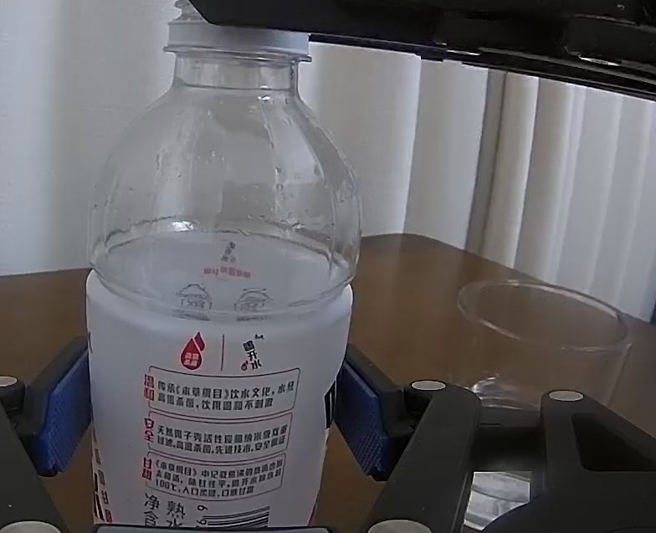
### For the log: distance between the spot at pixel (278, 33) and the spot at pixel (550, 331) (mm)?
187 mm

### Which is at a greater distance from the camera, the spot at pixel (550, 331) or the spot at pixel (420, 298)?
the spot at pixel (420, 298)

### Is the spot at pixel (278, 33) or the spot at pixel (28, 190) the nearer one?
the spot at pixel (278, 33)

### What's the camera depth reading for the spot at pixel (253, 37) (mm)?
108 mm

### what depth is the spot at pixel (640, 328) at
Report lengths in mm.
486 mm

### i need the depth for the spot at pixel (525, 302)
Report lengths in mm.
264 mm

